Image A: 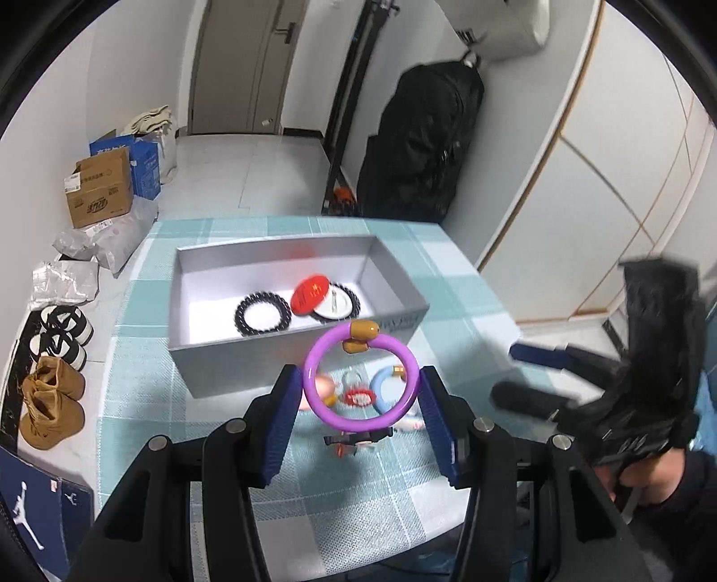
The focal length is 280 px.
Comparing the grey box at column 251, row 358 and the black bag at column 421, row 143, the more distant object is the black bag.
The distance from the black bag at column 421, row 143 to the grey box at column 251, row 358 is 50 centimeters.
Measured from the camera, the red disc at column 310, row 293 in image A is 24 centimeters away.
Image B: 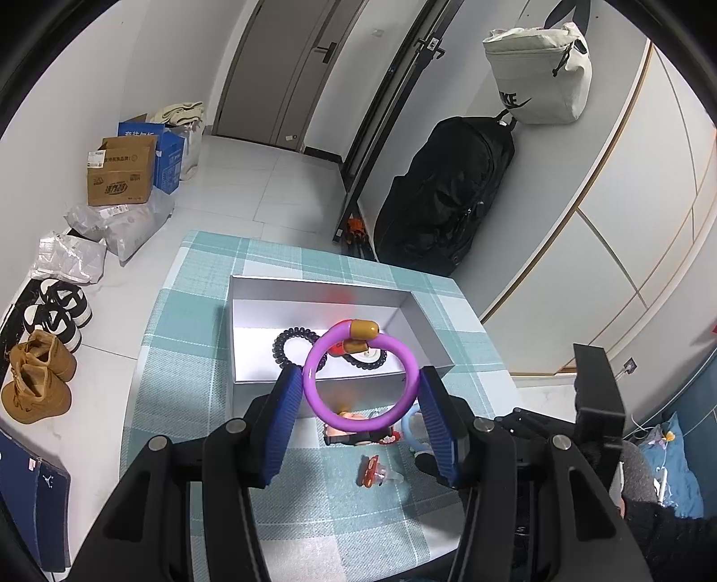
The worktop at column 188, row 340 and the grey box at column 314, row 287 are 12 centimeters apart.
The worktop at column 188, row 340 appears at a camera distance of 21 centimeters.
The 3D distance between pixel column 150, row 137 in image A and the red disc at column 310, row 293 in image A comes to 135 centimeters.
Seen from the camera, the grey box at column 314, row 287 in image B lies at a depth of 24 centimeters.
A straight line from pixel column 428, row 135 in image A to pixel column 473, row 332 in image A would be 39 centimeters long.
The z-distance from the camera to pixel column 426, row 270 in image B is 63 centimeters.
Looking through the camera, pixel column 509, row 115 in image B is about 48 centimeters away.
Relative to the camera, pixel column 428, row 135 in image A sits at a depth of 45 centimeters.
